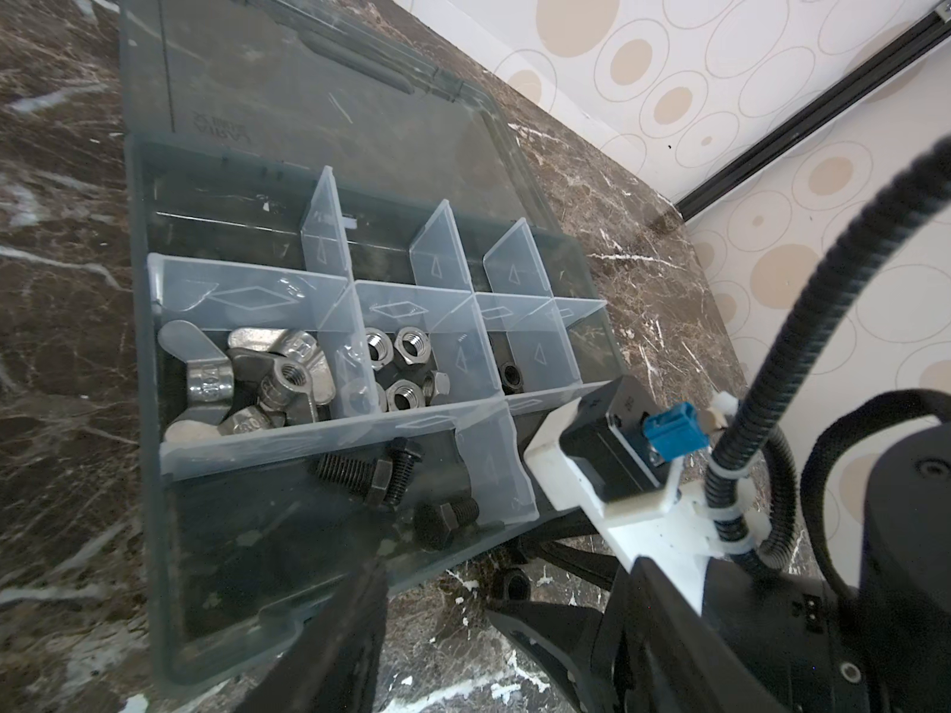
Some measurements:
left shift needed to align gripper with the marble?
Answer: Yep.
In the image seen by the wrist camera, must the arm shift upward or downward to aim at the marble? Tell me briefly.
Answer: It has to go down to point at the marble.
